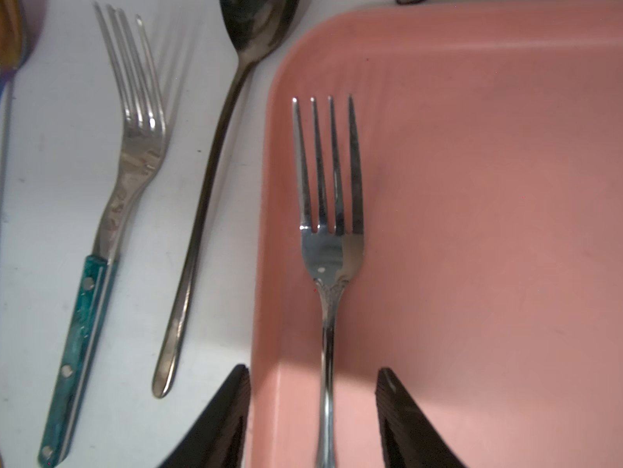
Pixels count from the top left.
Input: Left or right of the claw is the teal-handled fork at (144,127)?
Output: Left
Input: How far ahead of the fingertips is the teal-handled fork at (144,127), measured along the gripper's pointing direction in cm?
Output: Around 7.6 centimeters
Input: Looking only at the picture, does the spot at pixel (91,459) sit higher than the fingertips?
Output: No
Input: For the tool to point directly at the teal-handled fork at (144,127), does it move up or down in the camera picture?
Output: Up
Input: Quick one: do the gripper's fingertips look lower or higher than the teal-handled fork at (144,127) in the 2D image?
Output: Lower
